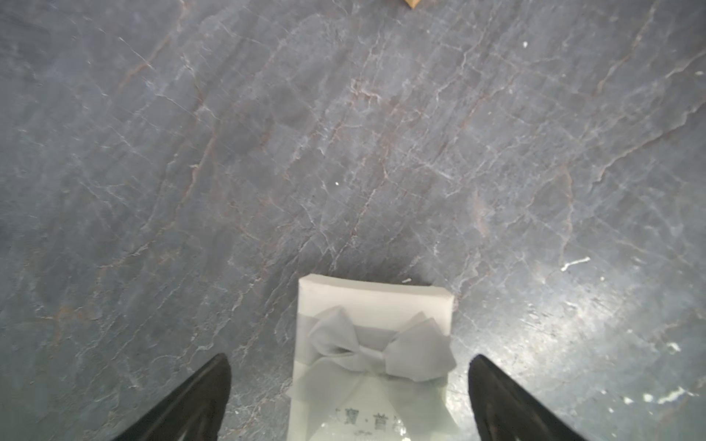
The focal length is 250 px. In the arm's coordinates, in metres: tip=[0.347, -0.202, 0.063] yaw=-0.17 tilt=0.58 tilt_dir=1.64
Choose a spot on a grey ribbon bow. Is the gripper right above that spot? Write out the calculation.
Grey ribbon bow: pixel (416, 353)
Going straight down, the gripper lands at: (357, 342)
Offset right in the picture ≈ 0.027 m
Offset up in the picture ≈ -0.003 m
Picture right, in the arm's axes = (cos(yaw), sin(yaw)) = (cos(-0.17), sin(-0.17)) = (0.986, -0.169)
Picture up, in the arm's axes = (-sin(yaw), cos(yaw)) = (0.169, 0.986)
Move = offset right × picture right + offset up × picture up = 0.027 × (0.986, -0.169) + (-0.003) × (0.169, 0.986) = (0.026, -0.008) m
Goal = tip + move = (0.347, -0.202) + (0.026, -0.008) = (0.373, -0.210) m
Length of the move = √(0.026² + (-0.008)²) = 0.027 m
Lined up (within 0.02 m)? 0.027 ≥ 0.02, so no
